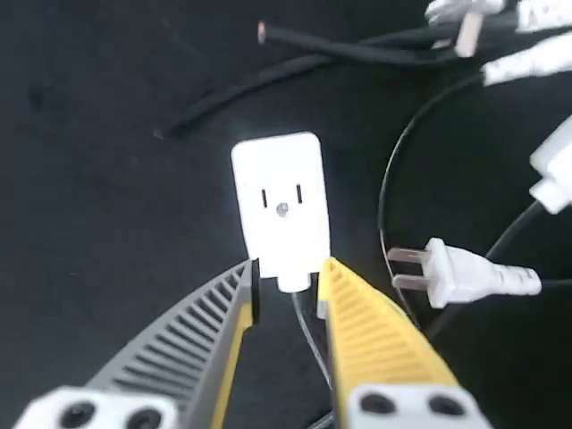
Am I right that the grounded socket located at (280,196) is wider than 7.5 cm?
a) Yes b) No
b
longest dimension the grounded socket located at (280,196)
a) 6 cm b) 3 cm c) 2 cm
a
